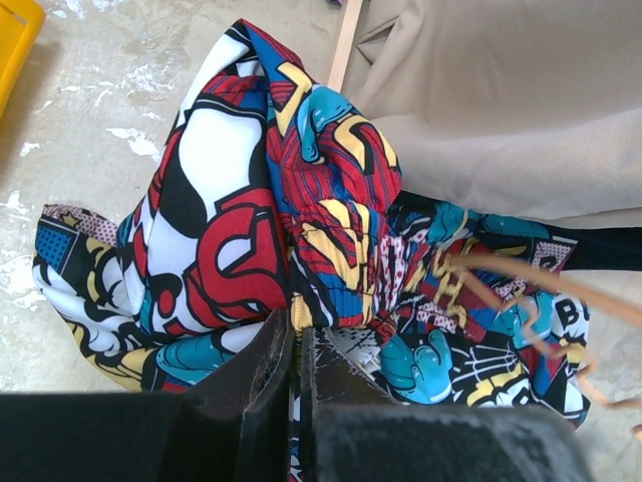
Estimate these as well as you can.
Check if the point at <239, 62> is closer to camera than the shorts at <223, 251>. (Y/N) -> N.
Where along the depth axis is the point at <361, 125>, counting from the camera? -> 0.159 m.
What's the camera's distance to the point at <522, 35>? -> 0.192 m.
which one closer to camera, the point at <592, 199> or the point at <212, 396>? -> The point at <212, 396>.
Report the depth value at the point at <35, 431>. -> 0.031 m.
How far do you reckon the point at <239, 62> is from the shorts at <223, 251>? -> 0.088 m.
